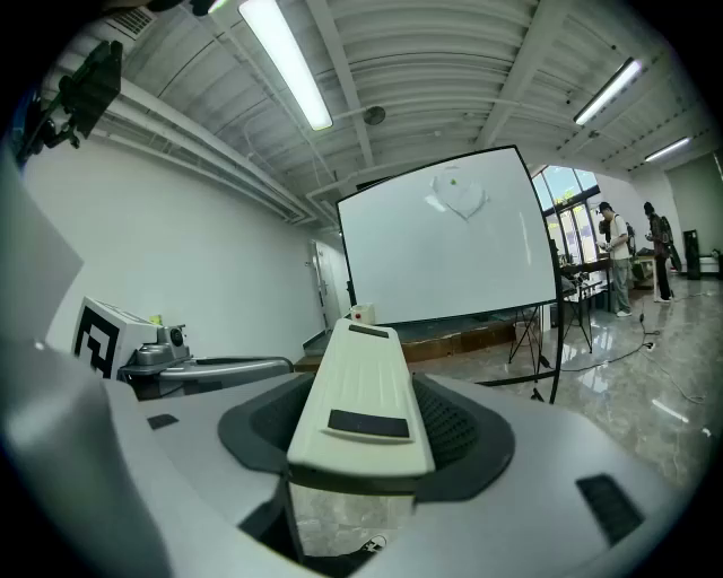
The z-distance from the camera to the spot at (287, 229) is 291.9 cm.
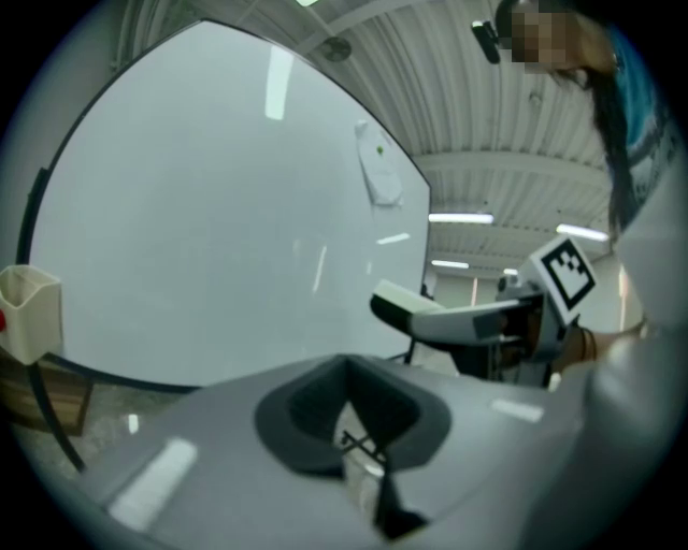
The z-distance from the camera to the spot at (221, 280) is 23.6 cm.
